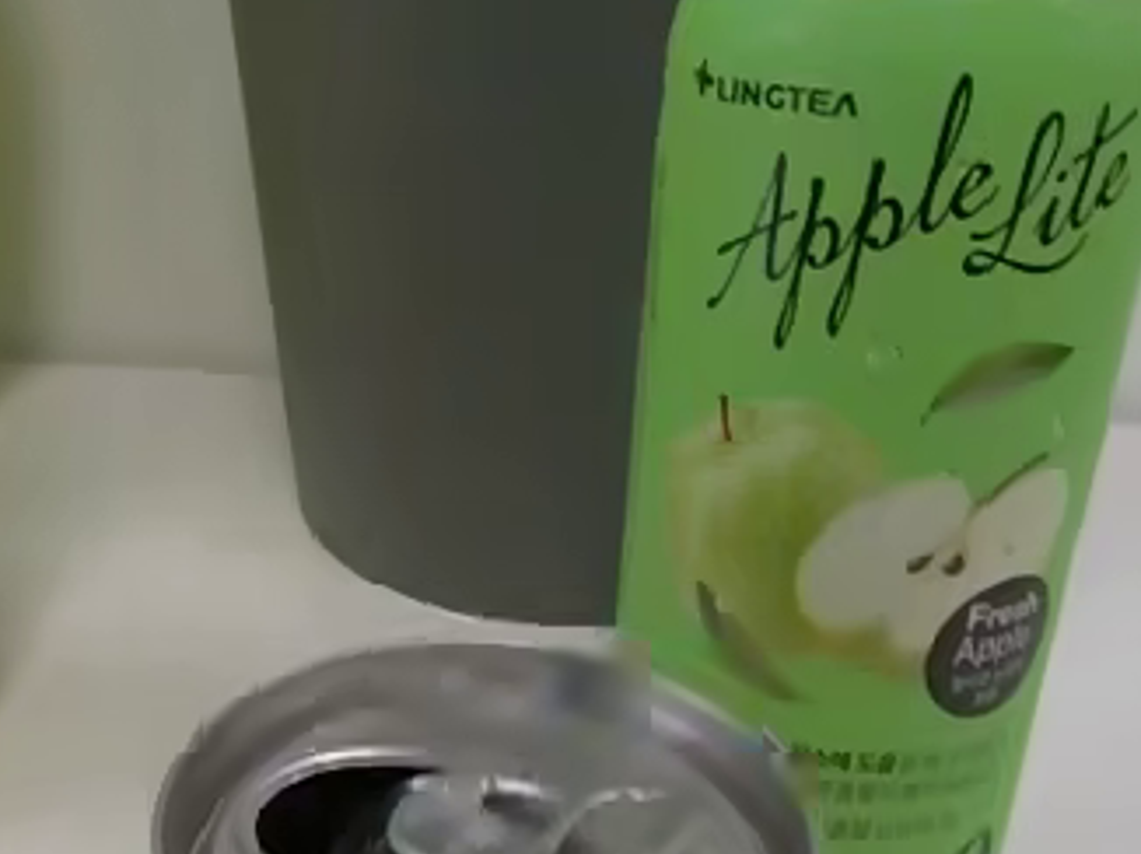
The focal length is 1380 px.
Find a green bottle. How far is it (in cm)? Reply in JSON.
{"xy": [911, 159], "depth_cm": 15.3}
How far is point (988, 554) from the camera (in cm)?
17.4
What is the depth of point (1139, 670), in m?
0.324
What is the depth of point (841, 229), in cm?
15.9
